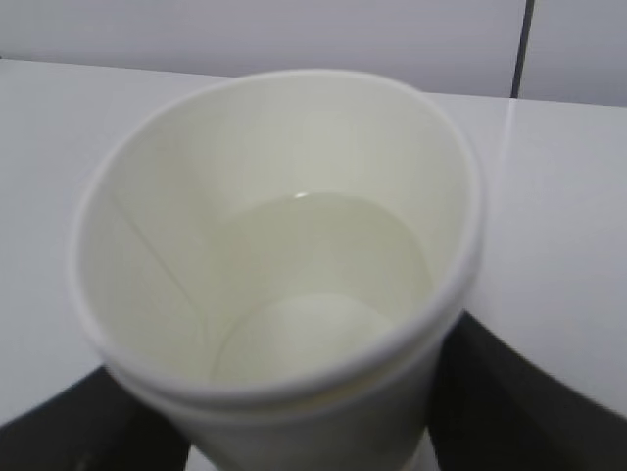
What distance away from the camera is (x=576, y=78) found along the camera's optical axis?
10.33 inches

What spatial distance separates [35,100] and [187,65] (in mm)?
103

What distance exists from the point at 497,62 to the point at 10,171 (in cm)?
27.4

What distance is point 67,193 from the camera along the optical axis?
24.1cm

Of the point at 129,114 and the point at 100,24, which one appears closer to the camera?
the point at 129,114

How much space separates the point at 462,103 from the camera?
26.4 cm

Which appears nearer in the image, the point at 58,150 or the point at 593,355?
the point at 593,355

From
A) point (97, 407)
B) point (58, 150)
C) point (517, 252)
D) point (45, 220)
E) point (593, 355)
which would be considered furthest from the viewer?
point (58, 150)

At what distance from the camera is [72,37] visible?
0.37m

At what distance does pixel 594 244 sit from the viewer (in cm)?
17.9

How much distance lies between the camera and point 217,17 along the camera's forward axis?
1.030 ft

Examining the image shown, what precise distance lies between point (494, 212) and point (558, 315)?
0.05 metres

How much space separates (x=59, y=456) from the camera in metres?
0.06

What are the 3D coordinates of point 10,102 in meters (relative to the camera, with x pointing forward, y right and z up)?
(0.328, -0.207, 0.078)

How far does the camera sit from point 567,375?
0.14m

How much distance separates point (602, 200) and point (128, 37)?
1.045 feet

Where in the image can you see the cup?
[285,266]

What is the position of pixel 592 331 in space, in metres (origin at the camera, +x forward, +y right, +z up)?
(0.153, 0.087, -0.036)
